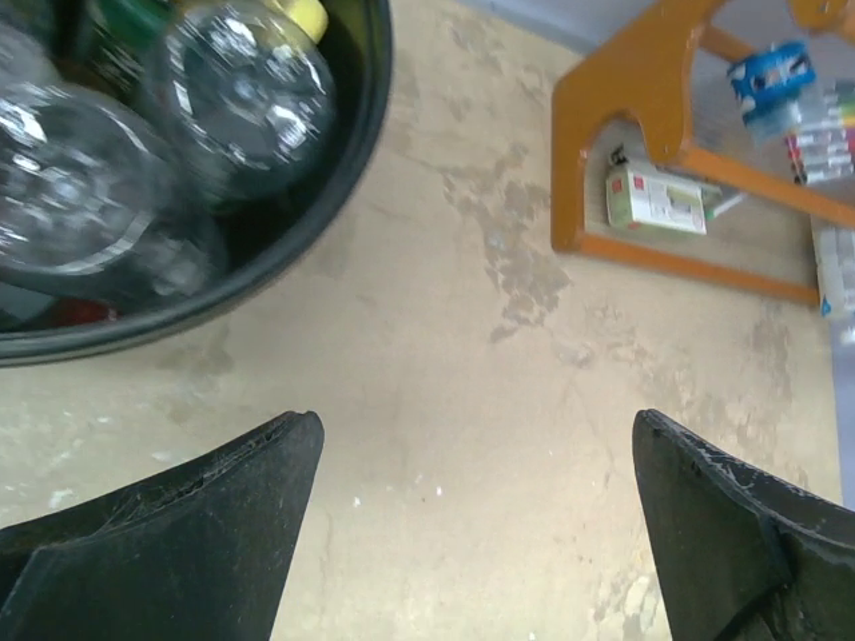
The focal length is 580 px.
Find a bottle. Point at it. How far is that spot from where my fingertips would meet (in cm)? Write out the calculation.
Where the fingertips would meet: at (473, 419), depth ≈ 14.8 cm
Bottle: at (67, 217), depth ≈ 16.4 cm
Forward = object depth - fingertip depth = 16.4 - 14.8 = 1.6 cm
Right of the fingertips ≈ -11.8 cm
Down from the fingertips ≈ -5.5 cm
Straight-line distance = √(forward² + right² + down²) = √(1.6² + (-11.8)² + (-5.5)²) = 13.1 cm
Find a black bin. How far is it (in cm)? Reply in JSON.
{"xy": [315, 200], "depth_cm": 19.8}
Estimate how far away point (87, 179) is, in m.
0.166
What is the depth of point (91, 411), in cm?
37.2
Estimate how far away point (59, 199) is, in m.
0.164
